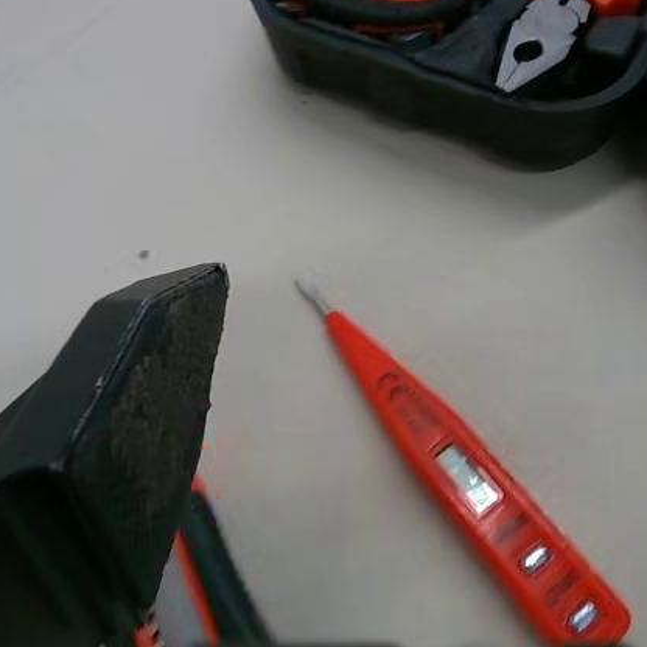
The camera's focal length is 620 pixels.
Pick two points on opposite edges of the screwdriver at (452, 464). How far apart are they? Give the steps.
True size ≈ 1.8 cm
Opposite edges: (427, 487), (480, 441)
Size in the image = √((480 − 427)² + (487 − 441)²) = 70 px
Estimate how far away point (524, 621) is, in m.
0.142
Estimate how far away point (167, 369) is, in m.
0.073
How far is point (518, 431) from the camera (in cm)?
17.0
